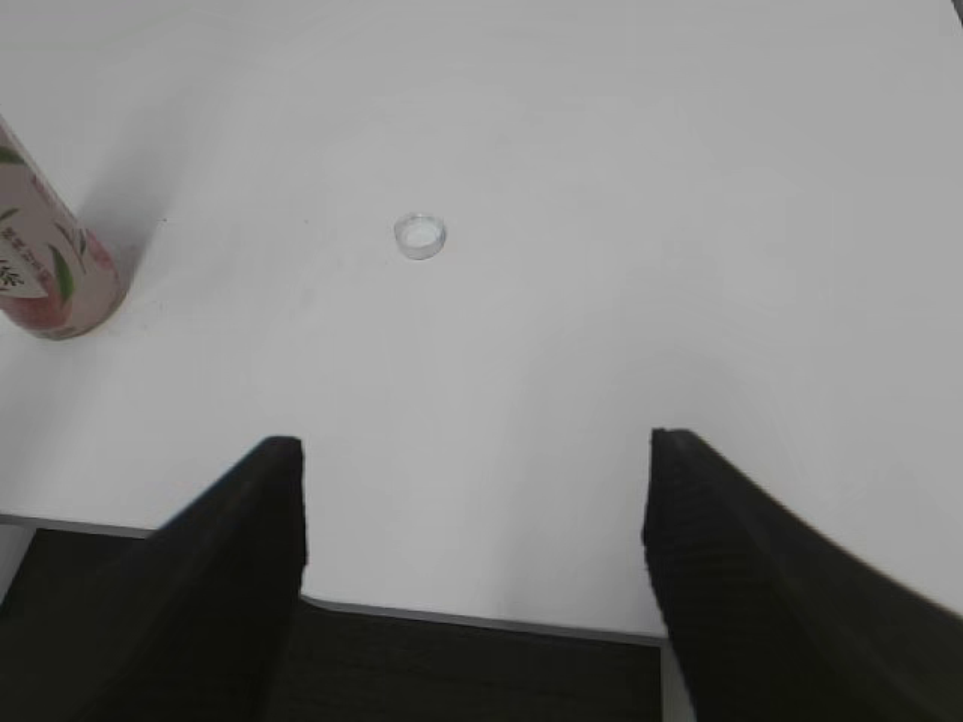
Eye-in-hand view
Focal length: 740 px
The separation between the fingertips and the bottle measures 36 cm.
